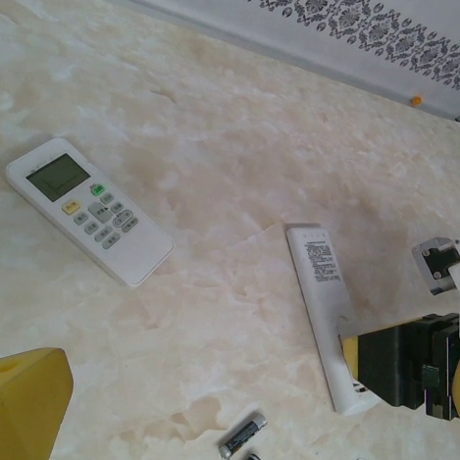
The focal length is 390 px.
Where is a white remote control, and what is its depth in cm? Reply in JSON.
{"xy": [53, 177], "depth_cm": 29.4}
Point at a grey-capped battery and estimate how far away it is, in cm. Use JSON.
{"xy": [249, 430], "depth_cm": 29.5}
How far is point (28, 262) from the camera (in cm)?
27.5
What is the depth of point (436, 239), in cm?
29.2
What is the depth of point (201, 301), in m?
0.33
